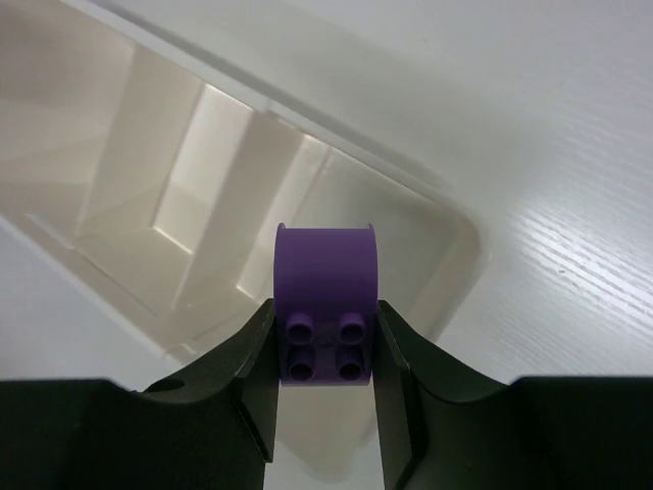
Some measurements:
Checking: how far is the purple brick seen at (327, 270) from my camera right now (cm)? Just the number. 12.1
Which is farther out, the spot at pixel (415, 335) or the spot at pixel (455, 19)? spot at pixel (455, 19)
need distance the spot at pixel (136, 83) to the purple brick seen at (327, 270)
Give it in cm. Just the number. 19.6
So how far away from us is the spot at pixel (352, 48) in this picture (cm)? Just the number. 24.7
